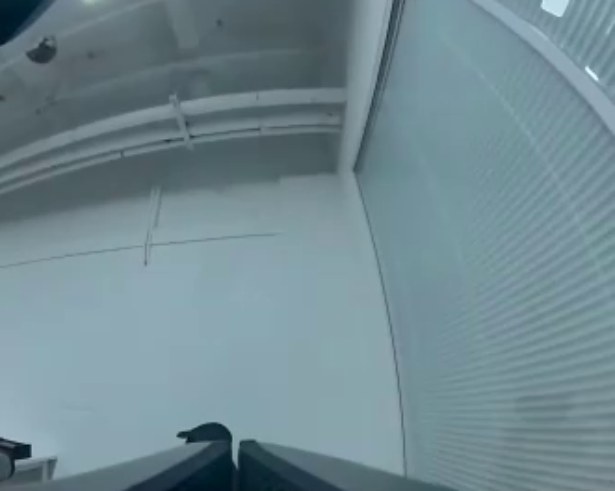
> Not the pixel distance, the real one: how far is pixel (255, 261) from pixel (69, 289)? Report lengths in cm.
129.9 cm.
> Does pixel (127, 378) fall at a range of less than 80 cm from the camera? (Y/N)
N.
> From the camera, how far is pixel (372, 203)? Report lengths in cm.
149.2 cm.
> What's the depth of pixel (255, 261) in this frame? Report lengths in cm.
166.2 cm.
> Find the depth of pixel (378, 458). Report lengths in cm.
113.8 cm.
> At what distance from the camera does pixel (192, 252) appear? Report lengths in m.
1.663 m.
